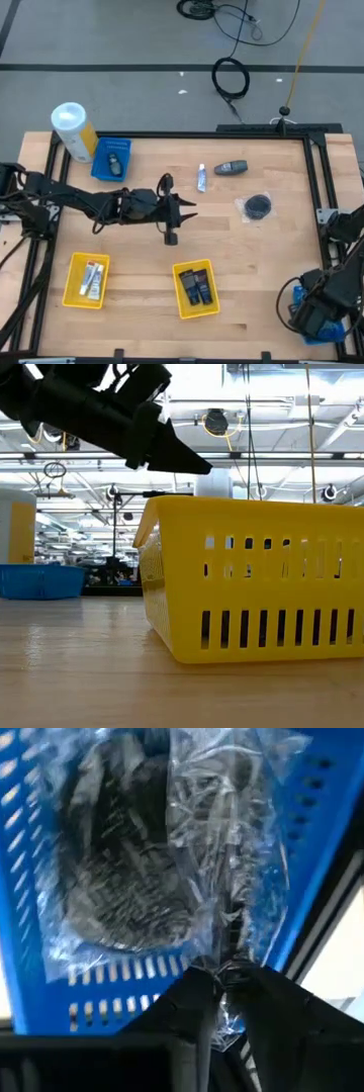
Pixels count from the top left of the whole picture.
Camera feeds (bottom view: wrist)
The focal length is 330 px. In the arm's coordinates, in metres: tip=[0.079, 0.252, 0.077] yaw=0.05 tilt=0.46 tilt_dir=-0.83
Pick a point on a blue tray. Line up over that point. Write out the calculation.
Blue tray: pixel (0, 880)
Going straight down, the gripper lands at: (168, 855)
Error right in the image ≈ -0.060 m
Error up in the image ≈ 0.035 m (measured parallel to the ground, though from here the point appears below the landing spot)
Image right, in the arm's axes = (cos(yaw), sin(yaw)) = (cos(0.05), sin(0.05)) = (0.999, 0.050)
Image up, in the arm's axes = (-sin(yaw), cos(yaw)) = (-0.050, 0.999)
Move = error right · image right + error up · image up = -0.060 · (0.999, 0.050) + 0.035 · (-0.050, 0.999) = (-0.062, 0.032) m
New position = tip + move = (0.079, 0.252) + (-0.062, 0.032) = (0.017, 0.284) m
Length of the move = √((-0.062)² + 0.032²) = 0.070 m
Lined up already (within 0.02 m)? 0.070 ≥ 0.02, so no
